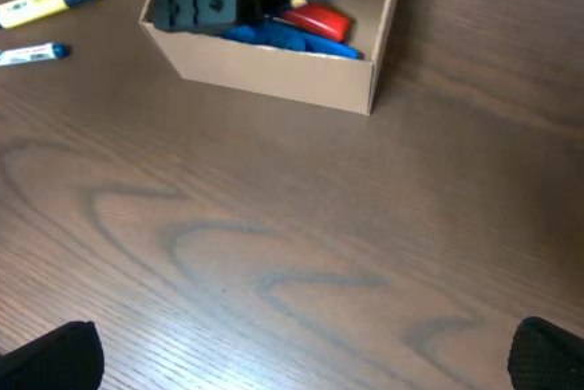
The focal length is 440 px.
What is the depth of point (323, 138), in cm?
41.0
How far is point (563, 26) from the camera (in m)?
0.413
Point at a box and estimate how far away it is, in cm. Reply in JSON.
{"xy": [327, 81], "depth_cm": 35.8}
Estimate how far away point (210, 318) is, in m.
0.383
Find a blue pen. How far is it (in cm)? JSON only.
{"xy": [54, 51], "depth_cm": 44.3}
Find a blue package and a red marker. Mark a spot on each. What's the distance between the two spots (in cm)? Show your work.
Blue package: pixel (271, 34), depth ≈ 39.7 cm
Red marker: pixel (312, 18), depth ≈ 39.8 cm
Offset in the image plane ≈ 4.1 cm
Depth offset = 39.8 - 39.7 = 0.1 cm
Total distance = √(offset in the image plane² + depth offset²) = √(4.1² + 0.1²) = 4.1 cm
